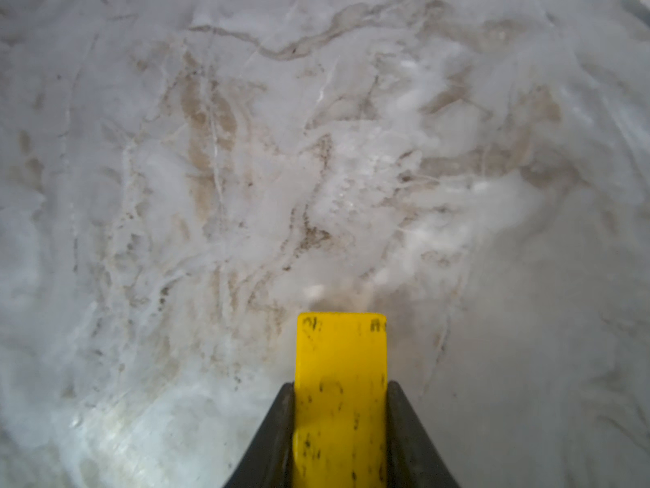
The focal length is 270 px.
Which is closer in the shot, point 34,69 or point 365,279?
point 365,279

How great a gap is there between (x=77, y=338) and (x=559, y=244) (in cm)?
19.5

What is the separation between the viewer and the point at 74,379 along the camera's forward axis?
10.7 centimetres

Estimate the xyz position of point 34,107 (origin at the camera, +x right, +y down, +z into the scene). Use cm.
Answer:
(-12.7, -5.6, 12.7)

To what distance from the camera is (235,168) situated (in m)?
0.119

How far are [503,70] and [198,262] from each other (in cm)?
16.0

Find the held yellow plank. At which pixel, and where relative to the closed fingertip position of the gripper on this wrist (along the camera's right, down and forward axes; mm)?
[340, 380], offset (-1, -10, -8)

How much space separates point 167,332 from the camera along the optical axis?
0.109m

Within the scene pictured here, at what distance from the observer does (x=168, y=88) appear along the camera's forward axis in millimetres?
127

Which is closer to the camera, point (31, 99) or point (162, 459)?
point (162, 459)

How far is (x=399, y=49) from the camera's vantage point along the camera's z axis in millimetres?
127

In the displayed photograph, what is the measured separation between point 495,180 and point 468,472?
107 millimetres

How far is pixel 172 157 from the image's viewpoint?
0.397ft

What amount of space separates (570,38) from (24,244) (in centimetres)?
25.8

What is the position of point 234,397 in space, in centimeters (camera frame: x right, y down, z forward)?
(-3.3, 5.3, 10.4)

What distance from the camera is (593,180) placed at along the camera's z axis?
0.373ft

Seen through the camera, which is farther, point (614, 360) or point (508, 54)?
point (508, 54)

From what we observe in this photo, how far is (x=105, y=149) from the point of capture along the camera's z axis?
0.122m
